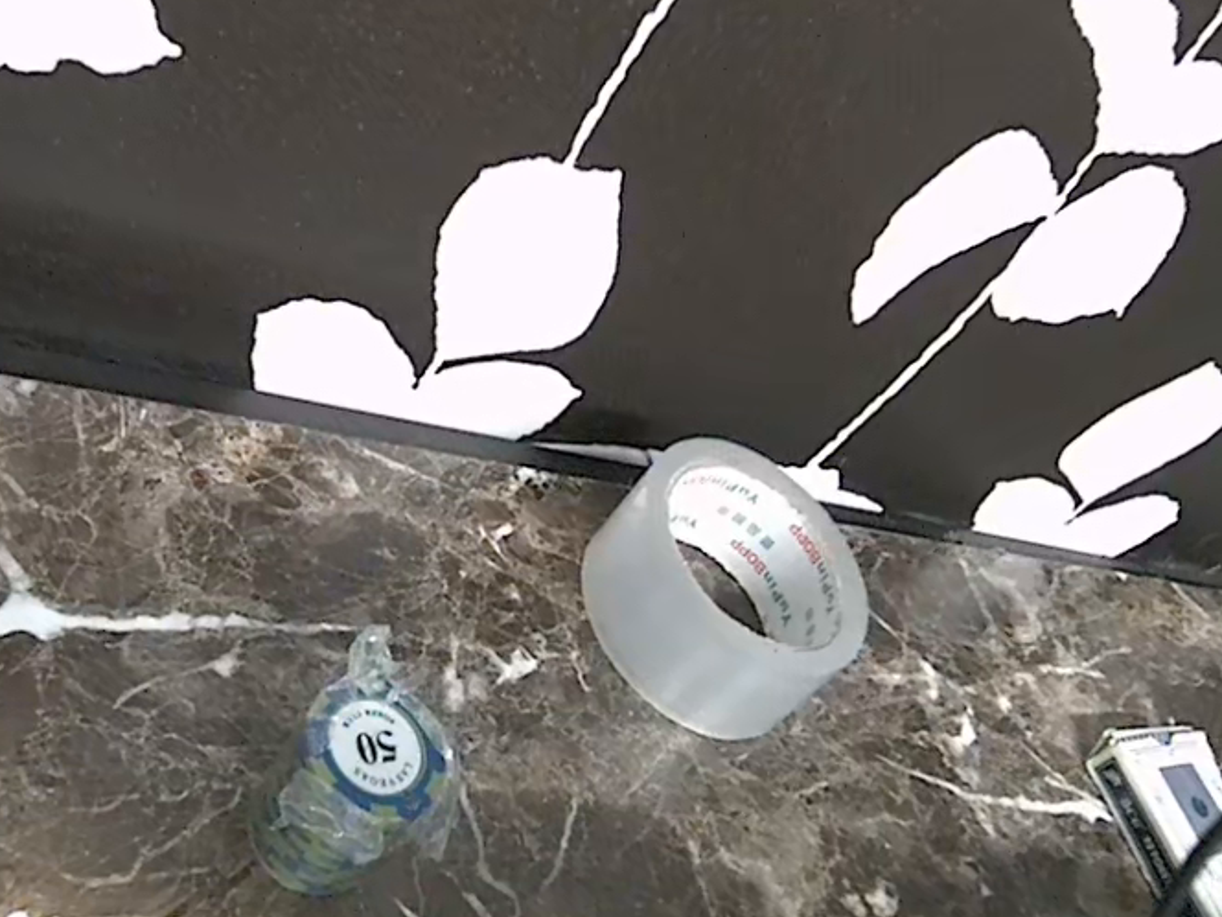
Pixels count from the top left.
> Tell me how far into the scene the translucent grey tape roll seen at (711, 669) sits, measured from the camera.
43.6 cm
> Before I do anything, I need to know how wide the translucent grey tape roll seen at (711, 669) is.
9.2 cm
